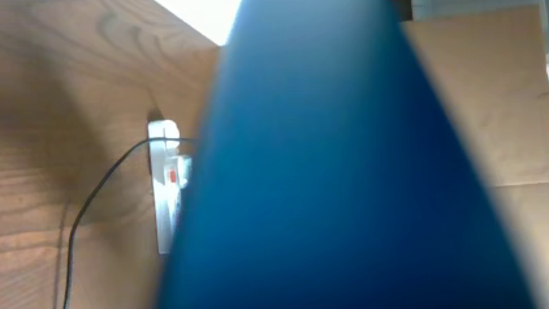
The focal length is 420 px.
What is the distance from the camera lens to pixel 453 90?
938 millimetres

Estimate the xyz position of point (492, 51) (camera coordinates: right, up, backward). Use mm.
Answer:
(492, 231, -919)

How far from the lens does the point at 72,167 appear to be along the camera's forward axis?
1.547 feet

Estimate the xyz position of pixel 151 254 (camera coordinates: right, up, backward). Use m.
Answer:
(-0.181, -0.147, -0.639)

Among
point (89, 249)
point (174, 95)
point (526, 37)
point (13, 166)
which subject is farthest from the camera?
point (526, 37)

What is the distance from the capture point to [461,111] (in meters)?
0.937

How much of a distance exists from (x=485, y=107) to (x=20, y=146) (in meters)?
0.893

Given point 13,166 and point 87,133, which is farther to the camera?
point 87,133

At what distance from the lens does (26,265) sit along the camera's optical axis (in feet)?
1.306

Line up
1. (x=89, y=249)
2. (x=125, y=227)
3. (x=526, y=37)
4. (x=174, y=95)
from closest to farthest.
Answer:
(x=89, y=249) → (x=125, y=227) → (x=174, y=95) → (x=526, y=37)

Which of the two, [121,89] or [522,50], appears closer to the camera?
[121,89]

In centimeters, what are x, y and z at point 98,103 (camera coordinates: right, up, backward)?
(-21.7, 6.3, -52.7)

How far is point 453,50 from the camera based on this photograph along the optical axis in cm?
93.5

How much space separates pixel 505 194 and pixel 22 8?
37.90 inches

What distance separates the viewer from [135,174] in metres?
0.612

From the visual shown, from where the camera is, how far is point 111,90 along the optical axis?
1.838ft

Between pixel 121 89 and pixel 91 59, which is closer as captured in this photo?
pixel 91 59

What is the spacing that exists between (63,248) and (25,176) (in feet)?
0.292

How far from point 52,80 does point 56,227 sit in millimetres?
153

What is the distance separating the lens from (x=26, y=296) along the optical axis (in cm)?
39.6

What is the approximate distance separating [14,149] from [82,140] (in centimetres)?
10.3

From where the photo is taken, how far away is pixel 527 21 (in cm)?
90.3

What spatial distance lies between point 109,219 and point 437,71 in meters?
0.755
